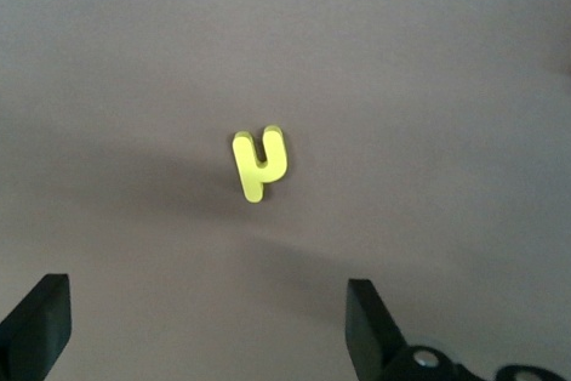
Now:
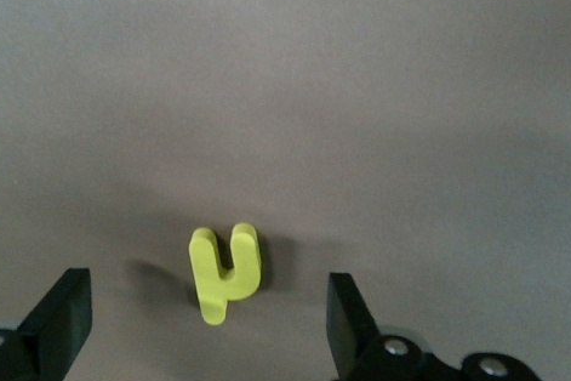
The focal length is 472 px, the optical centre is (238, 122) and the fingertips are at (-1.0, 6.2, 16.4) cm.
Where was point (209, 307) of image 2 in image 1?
[249, 189]
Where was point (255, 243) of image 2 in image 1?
[281, 139]
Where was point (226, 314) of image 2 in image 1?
[262, 194]
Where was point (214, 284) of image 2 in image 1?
[252, 171]
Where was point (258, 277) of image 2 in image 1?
[286, 164]
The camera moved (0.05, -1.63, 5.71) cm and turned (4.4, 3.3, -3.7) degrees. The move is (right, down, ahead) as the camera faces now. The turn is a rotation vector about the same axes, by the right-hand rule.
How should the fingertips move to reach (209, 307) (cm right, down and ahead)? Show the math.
In image 1: (249, 189)
Lens distortion: small
With the camera's turn undone = (249, 189) rotated by (-4.4, -3.3, 3.7) degrees = (216, 226)
Parallax in y = 226 − 307 = -81 px
Pixels from centre = 226 − 122 = 104 px
Depth = (focal length × move down − pixels from centre × move ahead) / parallax = (472 × (-1.63) − 104 × 5.71) / (-81) = (-769.36 − 593.84) / (-81) = -1363.2 / (-81) = 16.8 cm
Right of the camera = (x − centre x) × depth / focal length = (209 − 238) × 16.8 / 472 = -1.0 cm
Down from the camera = (y − centre y) × depth / focal length = (307 − 122) × 16.8 / 472 = 6.6 cm
Offset = (right, down, depth) − fingertips = (-1.0, 6.6, 16.8) − (-1.0, 6.2, 16.4) = (0.0, 0.4, 0.4) cm
Between the fingers? yes
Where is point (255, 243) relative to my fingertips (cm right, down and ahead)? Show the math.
In image 1: (281, 139)
Lens distortion: small
With the camera's turn undone = (281, 139) rotated by (-4.4, -3.3, 3.7) degrees = (252, 177)
Parallax in y = 177 − 243 = -66 px
Pixels from centre = 177 − 122 = 55 px
Depth = (focal length × move down − pixels from centre × move ahead) / parallax = (472 × (-1.63) − 55 × 5.71) / (-66) = (-769.36 − 314.05) / (-66) = -1083.41 / (-66) = 16.4 cm
Right of the camera = (x − centre x) × depth / focal length = (255 − 238) × 16.4 / 472 = 0.6 cm
Down from the camera = (y − centre y) × depth / focal length = (243 − 122) × 16.4 / 472 = 4.2 cm
Offset = (right, down, depth) − fingertips = (0.6, 4.2, 16.4) − (-1.0, 6.2, 16.4) = (1.6, -2.0, 0.0) cm
Between the fingers? no
